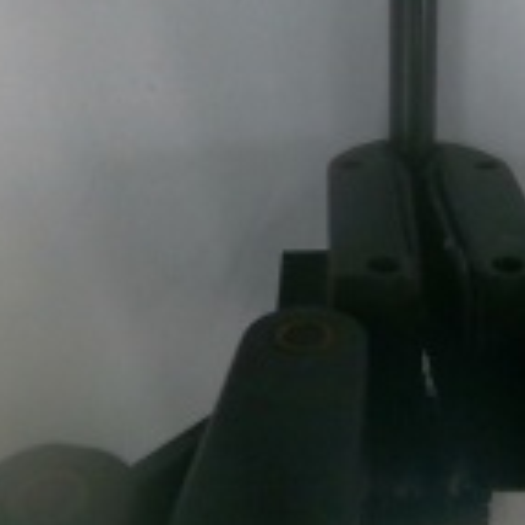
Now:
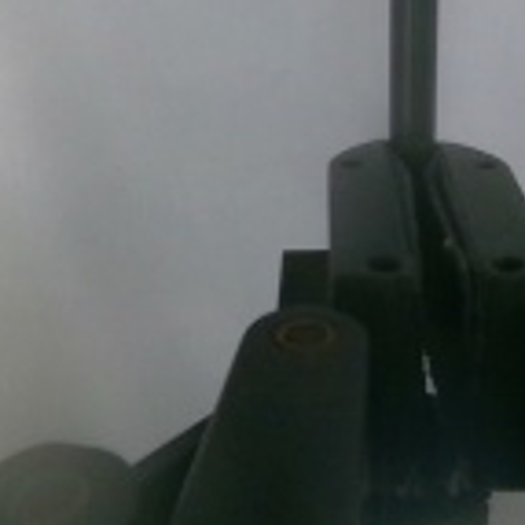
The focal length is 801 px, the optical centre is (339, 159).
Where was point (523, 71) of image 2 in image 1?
out of view
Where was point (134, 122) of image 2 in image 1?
[40, 21]
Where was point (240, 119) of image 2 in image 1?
[185, 32]
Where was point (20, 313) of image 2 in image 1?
out of view
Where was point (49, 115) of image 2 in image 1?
out of view
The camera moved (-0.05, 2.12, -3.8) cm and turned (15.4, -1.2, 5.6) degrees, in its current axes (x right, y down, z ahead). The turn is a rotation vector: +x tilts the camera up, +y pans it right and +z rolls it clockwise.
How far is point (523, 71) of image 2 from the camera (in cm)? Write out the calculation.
Same point in image 1: out of view, so can't triangulate
Depth by eye ≈ 14.0 cm
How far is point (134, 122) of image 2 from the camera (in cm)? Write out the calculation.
Same point in image 1: (40, 21)
Lens distortion: small
With the camera's turn undone = (40, 21) rotated by (-15.4, 1.2, -5.6) degrees = (59, 266)
Disparity in y = 266 - 122 = 144 px
Pixels from centre = 266 - 159 = 107 px
Depth = (focal length * move down - pixels from centre * move ahead) / disparity = (801 * 2.12 - 107 * (-3.8)) / 144 = (1698.12 - (-406.6)) / 144 = 2104.72 / 144 = 14.6 cm
